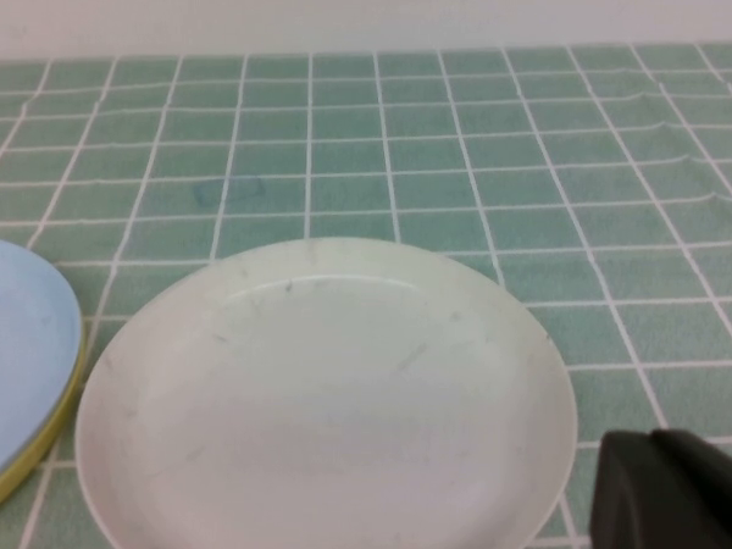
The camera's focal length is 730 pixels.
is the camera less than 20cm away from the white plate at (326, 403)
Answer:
Nope
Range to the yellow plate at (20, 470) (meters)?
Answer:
0.274m
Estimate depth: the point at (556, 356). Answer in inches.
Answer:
12.5in
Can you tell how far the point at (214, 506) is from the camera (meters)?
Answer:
0.278m
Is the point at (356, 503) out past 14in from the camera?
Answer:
Nope
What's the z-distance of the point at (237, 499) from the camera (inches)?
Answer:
11.0in
